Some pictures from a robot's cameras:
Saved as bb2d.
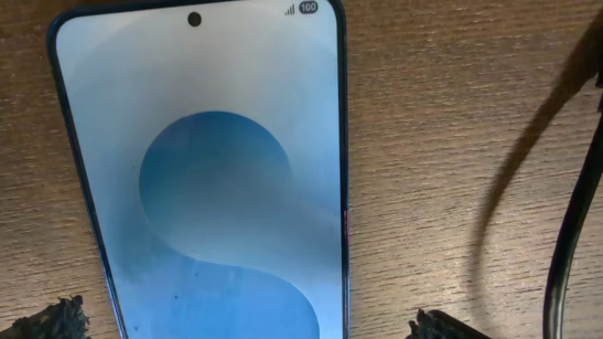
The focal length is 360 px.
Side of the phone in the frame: left.
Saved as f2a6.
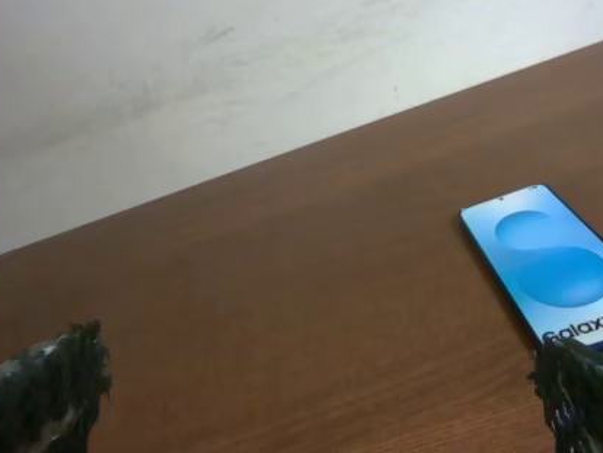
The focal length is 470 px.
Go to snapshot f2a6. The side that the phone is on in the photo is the right.
